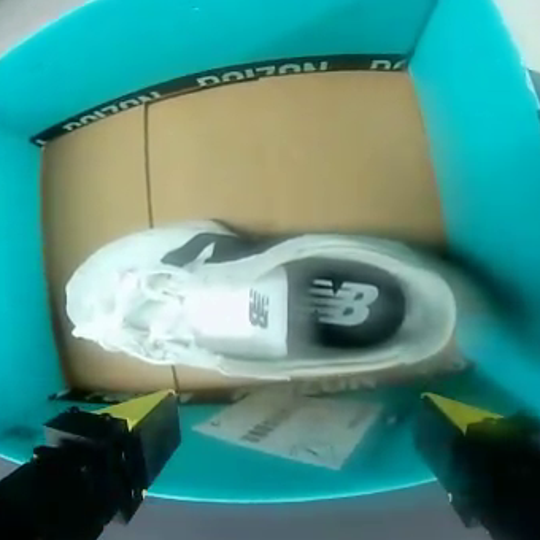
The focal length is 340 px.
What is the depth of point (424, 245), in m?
0.27
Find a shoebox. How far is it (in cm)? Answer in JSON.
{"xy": [324, 86], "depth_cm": 26.5}
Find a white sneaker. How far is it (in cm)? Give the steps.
Position in the image: (197, 296)
Edges: (254, 377), (267, 242)
Size in the image = √((267 − 254)² + (377 − 242)²) = 136 px
True size ≈ 7.8 cm
Distance = focal length × true size ÷ size in the image = 340 × 7.8 ÷ 136 = 19.5 cm
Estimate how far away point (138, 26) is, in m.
0.16
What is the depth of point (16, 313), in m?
0.23
